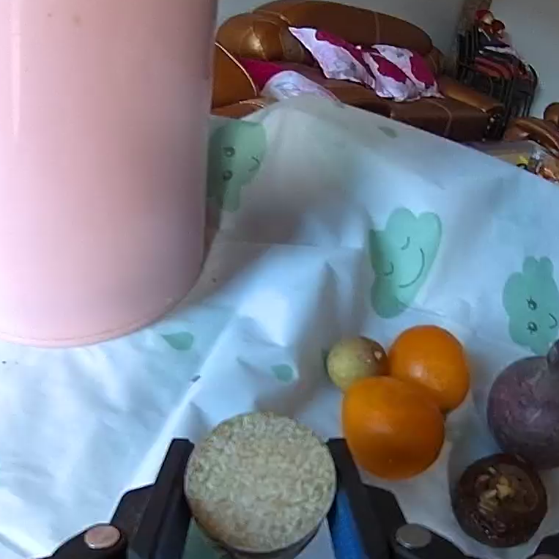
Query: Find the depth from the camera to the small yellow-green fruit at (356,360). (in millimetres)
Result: 171 millimetres.
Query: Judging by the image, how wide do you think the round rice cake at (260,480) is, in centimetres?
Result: It measures about 3.2 centimetres.
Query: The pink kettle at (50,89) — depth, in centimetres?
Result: 11.6 centimetres.
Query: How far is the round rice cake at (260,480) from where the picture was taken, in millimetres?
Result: Roughly 96 millimetres.
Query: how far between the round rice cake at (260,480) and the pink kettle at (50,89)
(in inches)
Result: Around 5.2 inches.
